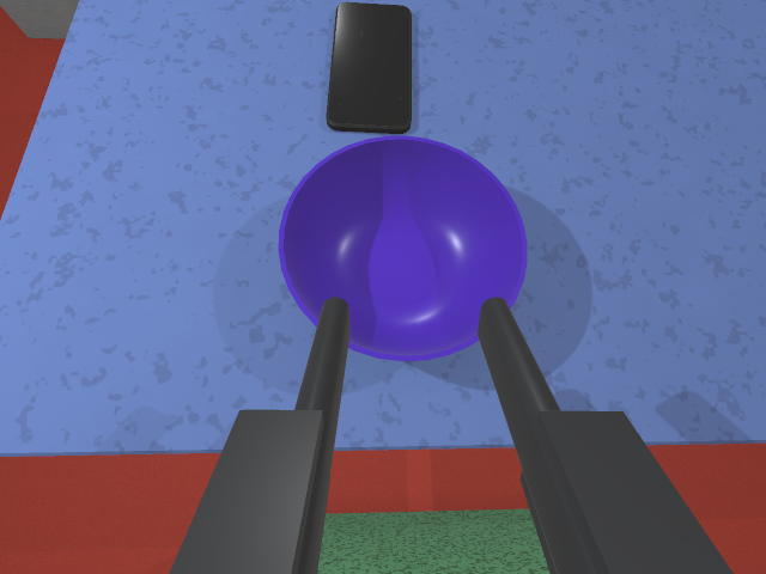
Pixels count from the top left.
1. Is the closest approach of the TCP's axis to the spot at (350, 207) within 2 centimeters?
no
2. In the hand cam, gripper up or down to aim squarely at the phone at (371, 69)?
up
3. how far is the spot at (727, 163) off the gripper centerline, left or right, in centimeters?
right: 27.1
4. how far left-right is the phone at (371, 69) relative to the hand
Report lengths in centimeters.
left: 2.5
